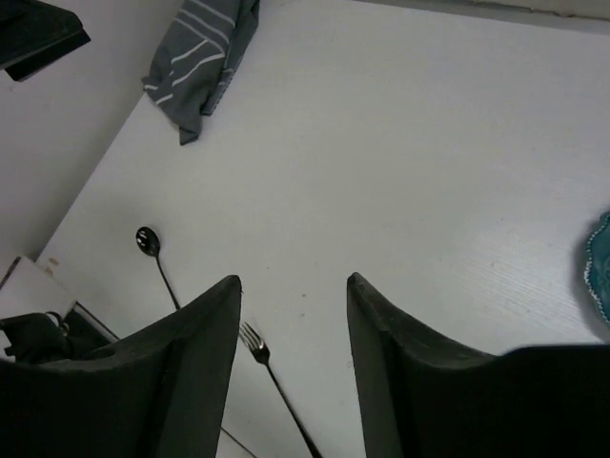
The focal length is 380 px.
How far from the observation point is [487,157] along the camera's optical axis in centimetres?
48.6

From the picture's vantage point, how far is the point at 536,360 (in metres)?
0.03

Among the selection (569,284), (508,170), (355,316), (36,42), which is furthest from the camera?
(508,170)

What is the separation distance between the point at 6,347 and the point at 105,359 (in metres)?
0.56

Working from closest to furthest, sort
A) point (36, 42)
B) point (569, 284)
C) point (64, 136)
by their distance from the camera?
1. point (36, 42)
2. point (569, 284)
3. point (64, 136)

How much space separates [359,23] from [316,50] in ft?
0.27

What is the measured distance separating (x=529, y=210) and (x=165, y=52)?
679mm

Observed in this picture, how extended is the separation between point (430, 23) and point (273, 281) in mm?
466

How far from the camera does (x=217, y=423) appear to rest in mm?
107

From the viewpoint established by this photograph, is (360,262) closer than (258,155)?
Yes

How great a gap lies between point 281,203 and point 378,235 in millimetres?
159

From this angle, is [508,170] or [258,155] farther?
[258,155]

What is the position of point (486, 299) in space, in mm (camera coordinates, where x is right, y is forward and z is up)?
(210, 437, -78)

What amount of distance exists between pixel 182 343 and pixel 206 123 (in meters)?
0.66

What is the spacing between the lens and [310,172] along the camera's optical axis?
1.881ft

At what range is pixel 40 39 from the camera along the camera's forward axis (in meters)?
0.28

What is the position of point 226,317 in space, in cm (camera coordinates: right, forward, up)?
(-2.5, 11.9, -2.7)

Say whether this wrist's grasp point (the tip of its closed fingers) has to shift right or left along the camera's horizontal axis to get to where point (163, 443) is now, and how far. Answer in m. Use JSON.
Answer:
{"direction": "left", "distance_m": 0.022}

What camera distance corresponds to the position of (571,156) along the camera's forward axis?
45.2 cm

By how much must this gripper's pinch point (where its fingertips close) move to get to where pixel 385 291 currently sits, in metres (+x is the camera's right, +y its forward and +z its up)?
(0.106, 0.333, -0.057)

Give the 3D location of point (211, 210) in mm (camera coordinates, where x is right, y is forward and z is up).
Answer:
(-157, 619, 35)

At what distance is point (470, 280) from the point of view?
0.45 m

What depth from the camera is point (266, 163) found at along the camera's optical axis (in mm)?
607

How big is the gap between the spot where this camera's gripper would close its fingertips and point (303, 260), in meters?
0.39

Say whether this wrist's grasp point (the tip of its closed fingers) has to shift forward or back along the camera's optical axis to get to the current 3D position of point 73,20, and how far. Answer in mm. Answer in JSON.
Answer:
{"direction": "forward", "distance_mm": 139}

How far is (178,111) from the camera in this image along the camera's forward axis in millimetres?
674

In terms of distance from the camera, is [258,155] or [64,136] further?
[64,136]
